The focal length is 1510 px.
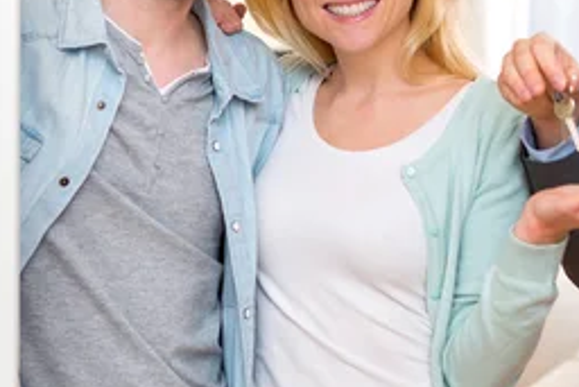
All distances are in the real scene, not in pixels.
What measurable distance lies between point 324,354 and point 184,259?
22 cm

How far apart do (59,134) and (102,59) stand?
0.12 meters

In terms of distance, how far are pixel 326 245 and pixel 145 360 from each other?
276 mm

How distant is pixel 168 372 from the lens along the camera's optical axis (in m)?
1.87

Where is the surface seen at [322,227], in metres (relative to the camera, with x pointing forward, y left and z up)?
(1.95, -0.04, -0.04)

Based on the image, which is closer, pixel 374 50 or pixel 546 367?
pixel 374 50

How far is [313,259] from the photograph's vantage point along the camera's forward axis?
196cm

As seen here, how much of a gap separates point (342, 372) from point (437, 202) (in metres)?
0.25

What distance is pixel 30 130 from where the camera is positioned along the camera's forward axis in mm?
1871

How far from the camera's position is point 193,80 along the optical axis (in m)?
1.98

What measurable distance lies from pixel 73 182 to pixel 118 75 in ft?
0.51

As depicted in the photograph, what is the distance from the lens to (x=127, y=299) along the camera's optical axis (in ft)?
6.09

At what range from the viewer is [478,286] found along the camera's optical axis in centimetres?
194

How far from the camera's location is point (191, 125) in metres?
1.96

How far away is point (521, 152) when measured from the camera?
6.33ft

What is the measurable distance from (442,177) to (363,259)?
0.15 metres

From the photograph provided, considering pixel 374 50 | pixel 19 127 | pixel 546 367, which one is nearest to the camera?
pixel 19 127

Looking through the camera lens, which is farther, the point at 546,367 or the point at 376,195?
the point at 546,367

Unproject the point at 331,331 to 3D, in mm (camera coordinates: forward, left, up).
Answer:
(1950, -54, -178)

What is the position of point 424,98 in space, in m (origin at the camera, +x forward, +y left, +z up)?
(2.06, -0.19, 0.13)

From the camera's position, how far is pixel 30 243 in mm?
1837

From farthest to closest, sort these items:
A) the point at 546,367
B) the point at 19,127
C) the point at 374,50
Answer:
the point at 546,367 > the point at 374,50 > the point at 19,127
